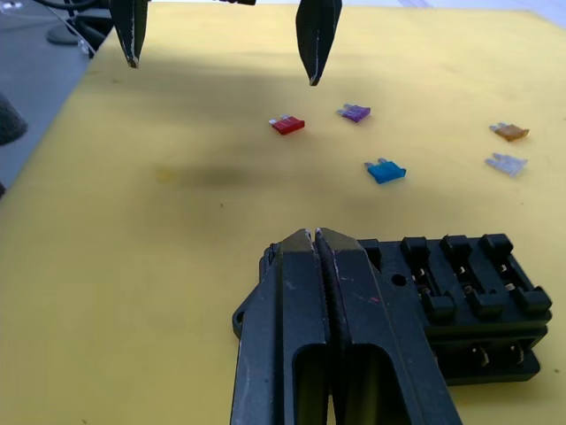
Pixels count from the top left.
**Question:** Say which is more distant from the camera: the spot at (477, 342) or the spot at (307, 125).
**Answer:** Out of the spot at (477, 342) and the spot at (307, 125), the one further from the camera is the spot at (307, 125).

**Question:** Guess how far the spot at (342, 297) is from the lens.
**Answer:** Looking through the camera, the spot at (342, 297) is about 6.5 cm away.

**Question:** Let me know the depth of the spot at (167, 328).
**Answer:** The z-distance from the camera to the spot at (167, 328) is 12.6 cm.

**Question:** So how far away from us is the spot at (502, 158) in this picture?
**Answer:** From the lens, the spot at (502, 158) is about 21.5 cm away.

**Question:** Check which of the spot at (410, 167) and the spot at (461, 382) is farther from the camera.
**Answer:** Depth comparison of the spot at (410, 167) and the spot at (461, 382): the farther is the spot at (410, 167).

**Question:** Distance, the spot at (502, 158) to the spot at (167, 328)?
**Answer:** The segment joining the spot at (502, 158) and the spot at (167, 328) has a length of 21.4 cm.

